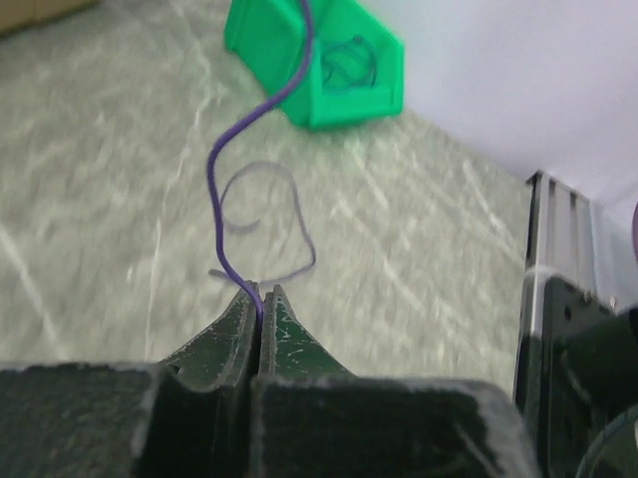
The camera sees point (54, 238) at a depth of 23.4 centimetres.
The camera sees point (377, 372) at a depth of 27.2 centimetres.
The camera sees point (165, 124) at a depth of 33.1 centimetres.
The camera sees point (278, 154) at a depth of 36.5 centimetres.
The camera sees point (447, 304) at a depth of 33.8 centimetres.
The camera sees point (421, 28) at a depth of 50.3 centimetres.
